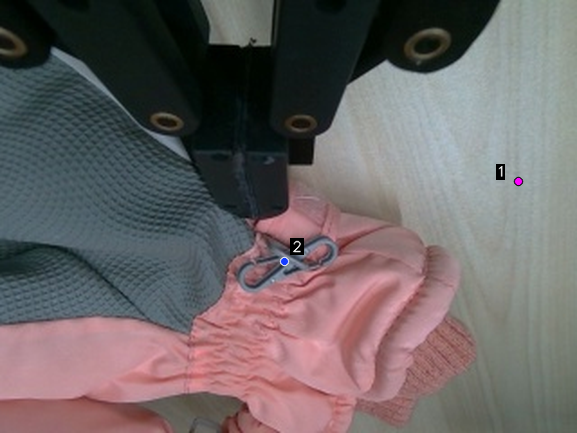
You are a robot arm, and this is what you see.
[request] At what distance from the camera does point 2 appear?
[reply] ~10.5 centimetres
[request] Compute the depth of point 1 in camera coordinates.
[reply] ~14.0 centimetres
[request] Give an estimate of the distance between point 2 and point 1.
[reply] ~9.4 centimetres
